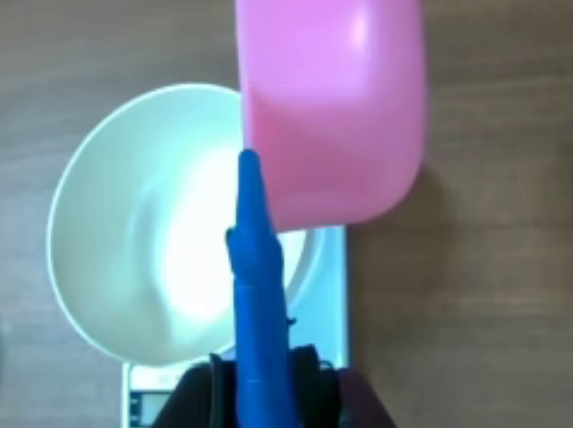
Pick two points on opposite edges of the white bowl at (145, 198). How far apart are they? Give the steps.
Physical size ≈ 16.0 cm
Edge pixels: (136, 361), (150, 92)
Size in the image = √((150 − 136)² + (361 − 92)²) = 269 px
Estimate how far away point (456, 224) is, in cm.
49.5
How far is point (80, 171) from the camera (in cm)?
48.9
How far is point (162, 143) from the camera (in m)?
0.510
